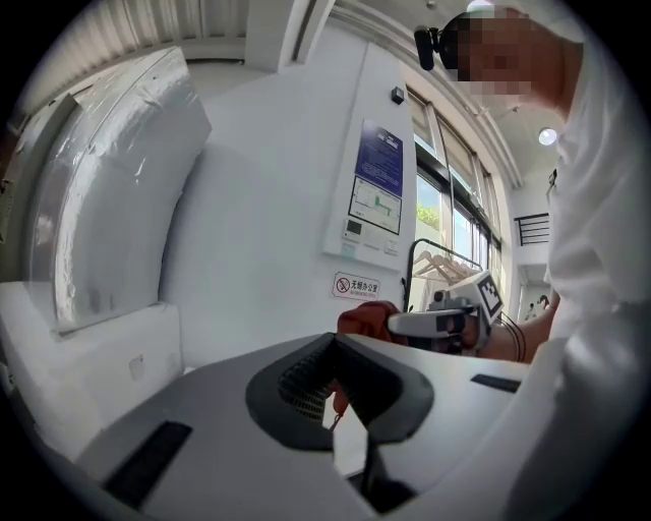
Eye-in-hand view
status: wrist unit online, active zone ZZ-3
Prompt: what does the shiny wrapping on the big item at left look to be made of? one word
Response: Plastic

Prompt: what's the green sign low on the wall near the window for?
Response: It's white, a no-smoking sign.

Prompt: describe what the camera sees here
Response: A fisheye view past a black ribbed gripper shows a person in white holding a handheld device and something red, with a white wall, plastic-wrapped bulky items and tall windows behind.

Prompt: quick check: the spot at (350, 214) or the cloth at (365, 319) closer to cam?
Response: The cloth at (365, 319) is nearer the lens.

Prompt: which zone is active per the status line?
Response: ZZ-3

